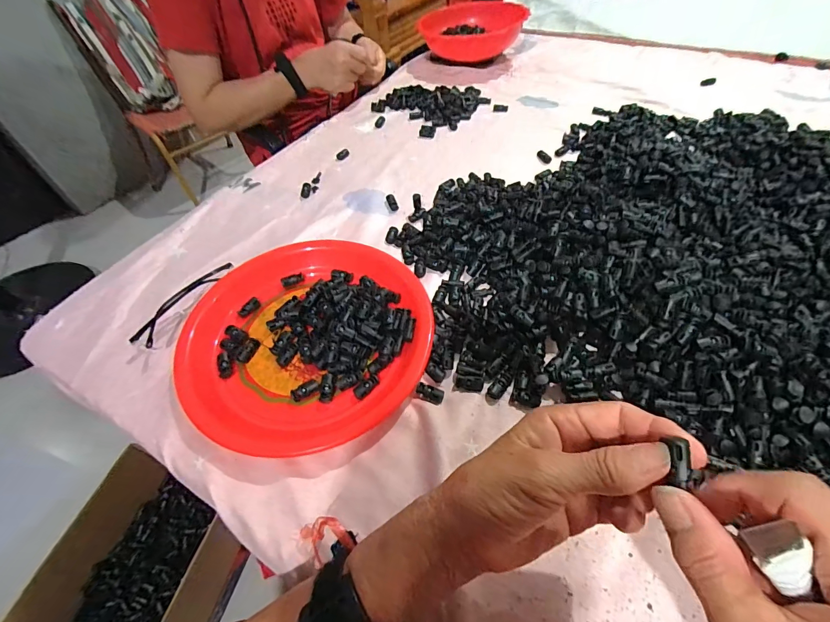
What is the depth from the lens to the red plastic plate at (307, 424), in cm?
41.2
